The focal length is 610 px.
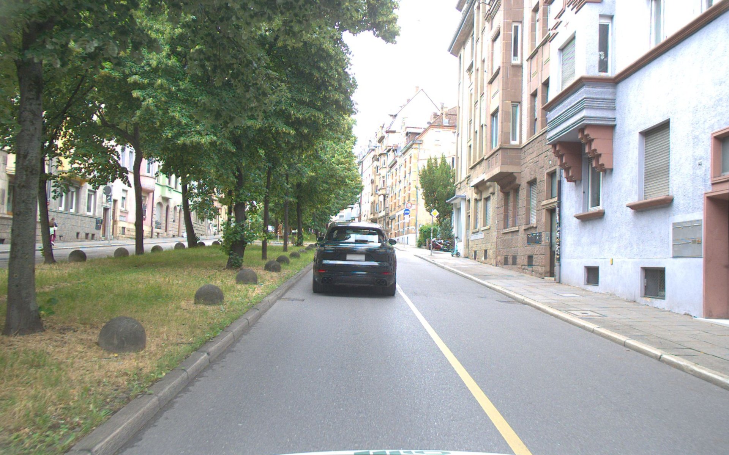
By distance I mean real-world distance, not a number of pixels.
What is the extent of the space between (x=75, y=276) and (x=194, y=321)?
6579 mm

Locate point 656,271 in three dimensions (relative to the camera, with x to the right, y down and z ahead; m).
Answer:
(6.66, 1.06, 14.28)

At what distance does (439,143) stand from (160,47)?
223 ft

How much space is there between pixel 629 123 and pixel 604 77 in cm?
142

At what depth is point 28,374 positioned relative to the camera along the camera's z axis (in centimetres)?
535

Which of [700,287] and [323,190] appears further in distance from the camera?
[323,190]

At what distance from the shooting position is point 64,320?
7916mm

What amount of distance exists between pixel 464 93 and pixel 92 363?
35.9 metres

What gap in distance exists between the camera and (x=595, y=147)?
53.0 ft

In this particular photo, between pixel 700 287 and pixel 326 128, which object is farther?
pixel 326 128

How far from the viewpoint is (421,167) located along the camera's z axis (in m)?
73.1

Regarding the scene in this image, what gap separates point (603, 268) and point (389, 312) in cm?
777

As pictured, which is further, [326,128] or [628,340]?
[326,128]

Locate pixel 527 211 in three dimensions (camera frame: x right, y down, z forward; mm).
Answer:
(6191, -472, 24155)

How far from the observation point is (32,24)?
18.9 feet

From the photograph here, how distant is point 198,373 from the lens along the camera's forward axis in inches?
245

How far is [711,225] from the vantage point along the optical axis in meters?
11.6

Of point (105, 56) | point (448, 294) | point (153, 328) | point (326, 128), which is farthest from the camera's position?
point (326, 128)

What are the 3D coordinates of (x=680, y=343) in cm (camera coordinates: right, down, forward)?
(455, 168, 897)

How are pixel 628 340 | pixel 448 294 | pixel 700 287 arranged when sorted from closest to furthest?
1. pixel 628 340
2. pixel 700 287
3. pixel 448 294

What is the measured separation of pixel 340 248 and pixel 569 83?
29.3 ft

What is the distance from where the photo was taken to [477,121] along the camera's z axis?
106 ft

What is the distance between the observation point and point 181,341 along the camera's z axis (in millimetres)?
7253
